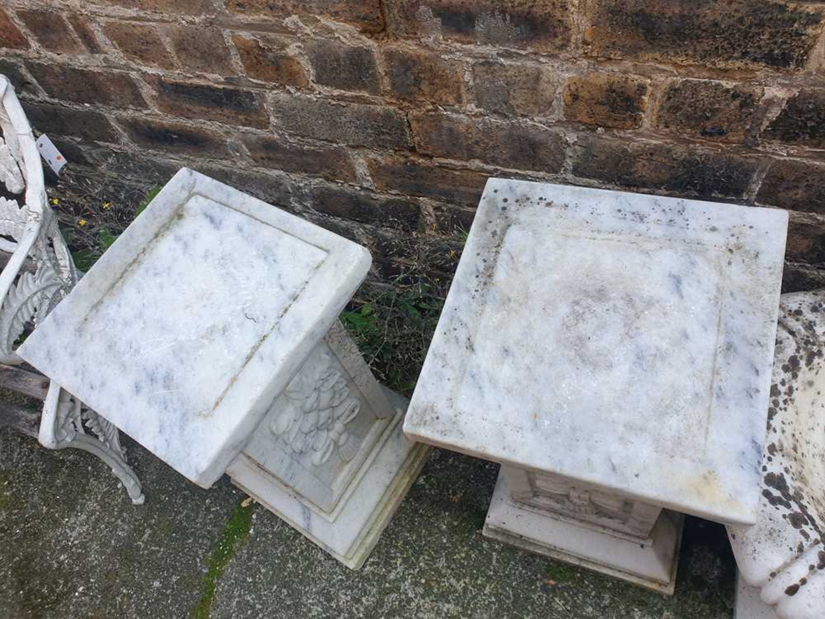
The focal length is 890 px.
Question: Report the depth value at the marble pedestal at column 237, row 360. Report lengths in mm. Roughly is fine. Return JSON.
Answer: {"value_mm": 1006}

Question: Report the depth value at the stepped marble plinth at column 609, row 367. Report lengths in mm. Roughly is fine. Return JSON.
Answer: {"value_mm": 948}

Question: Report the depth value at the carved marble base at column 588, row 540. Report lengths in mm. Roughly is fine. Return JSON.
Answer: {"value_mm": 1280}

Question: Report the depth value at the weathered brick at column 661, row 167. Report lengths in mm. Roughly is fine. Return JSON.
Answer: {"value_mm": 1181}

